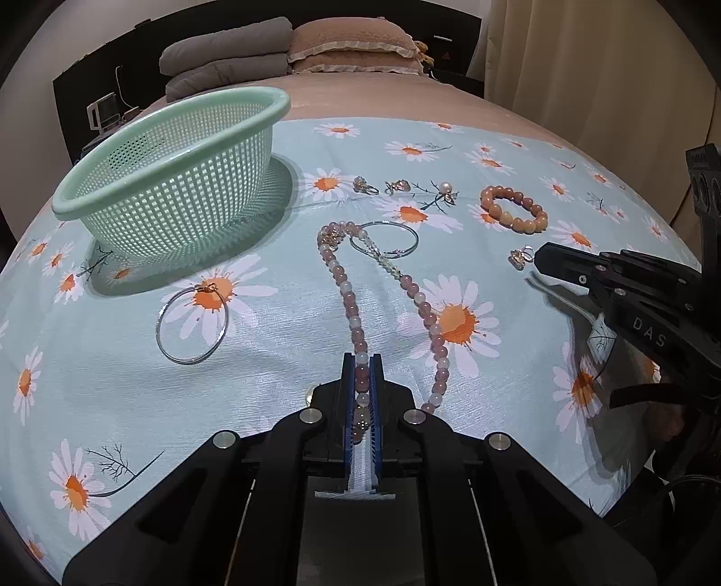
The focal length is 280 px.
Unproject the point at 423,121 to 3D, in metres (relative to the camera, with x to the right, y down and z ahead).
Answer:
(0.101, -0.274, 0.376)

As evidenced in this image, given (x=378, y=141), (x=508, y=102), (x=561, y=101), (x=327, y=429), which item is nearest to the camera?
(x=327, y=429)

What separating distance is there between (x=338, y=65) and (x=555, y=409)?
1519 mm

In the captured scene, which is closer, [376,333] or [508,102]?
[376,333]

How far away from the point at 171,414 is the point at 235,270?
8.9 centimetres

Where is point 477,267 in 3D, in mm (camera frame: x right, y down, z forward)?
(76, -17, 170)

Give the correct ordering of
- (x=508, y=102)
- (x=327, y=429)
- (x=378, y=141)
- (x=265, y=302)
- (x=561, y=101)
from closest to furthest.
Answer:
(x=327, y=429) < (x=265, y=302) < (x=378, y=141) < (x=561, y=101) < (x=508, y=102)

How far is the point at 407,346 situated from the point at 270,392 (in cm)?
6.8

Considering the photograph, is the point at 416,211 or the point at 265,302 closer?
the point at 265,302

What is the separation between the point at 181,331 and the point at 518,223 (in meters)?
0.26

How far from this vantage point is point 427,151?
293mm

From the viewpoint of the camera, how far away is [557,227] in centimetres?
21.8

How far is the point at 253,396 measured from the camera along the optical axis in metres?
0.11

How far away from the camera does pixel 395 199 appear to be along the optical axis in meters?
0.21

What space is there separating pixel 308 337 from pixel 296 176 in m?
0.16

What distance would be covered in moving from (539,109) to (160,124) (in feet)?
5.51

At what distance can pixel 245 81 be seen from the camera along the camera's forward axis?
3.013 feet

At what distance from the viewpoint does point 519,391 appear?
0.391 feet

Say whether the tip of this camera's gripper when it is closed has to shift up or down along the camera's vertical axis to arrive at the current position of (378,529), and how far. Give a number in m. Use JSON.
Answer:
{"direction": "down", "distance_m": 0.060}

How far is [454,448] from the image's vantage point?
0.06 metres

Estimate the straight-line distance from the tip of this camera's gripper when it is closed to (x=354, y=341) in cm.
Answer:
1.2

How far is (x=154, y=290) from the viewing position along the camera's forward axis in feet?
0.45

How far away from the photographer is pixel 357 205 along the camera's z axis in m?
0.20

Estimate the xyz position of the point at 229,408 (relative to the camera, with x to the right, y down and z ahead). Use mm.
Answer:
(-58, 51, 106)

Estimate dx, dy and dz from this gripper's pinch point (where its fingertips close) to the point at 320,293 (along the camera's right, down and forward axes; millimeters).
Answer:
(-21, -35, 15)

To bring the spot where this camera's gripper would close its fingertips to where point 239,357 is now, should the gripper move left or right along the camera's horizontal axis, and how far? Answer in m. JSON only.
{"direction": "left", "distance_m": 0.057}
